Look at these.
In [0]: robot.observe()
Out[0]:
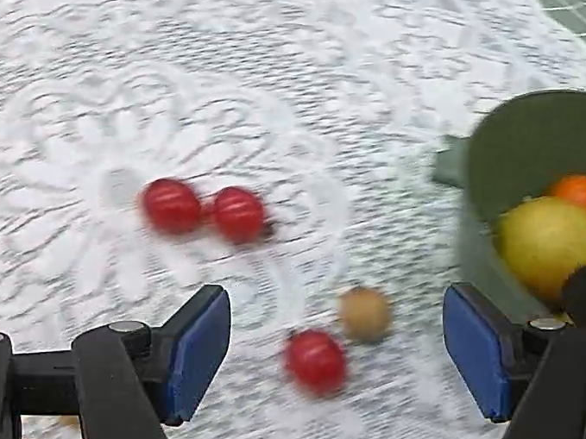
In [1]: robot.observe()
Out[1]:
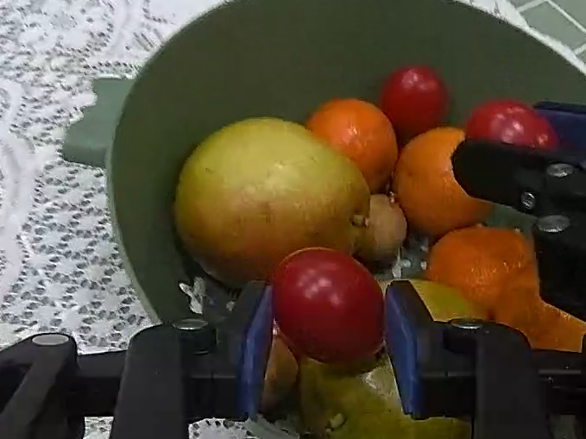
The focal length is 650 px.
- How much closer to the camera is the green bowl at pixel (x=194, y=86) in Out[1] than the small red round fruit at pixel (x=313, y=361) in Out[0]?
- 5.3 cm
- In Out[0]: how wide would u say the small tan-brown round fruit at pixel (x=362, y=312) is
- 2.6 cm
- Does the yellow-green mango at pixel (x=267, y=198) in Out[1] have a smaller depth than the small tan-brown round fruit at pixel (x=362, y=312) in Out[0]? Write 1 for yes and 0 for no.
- 1
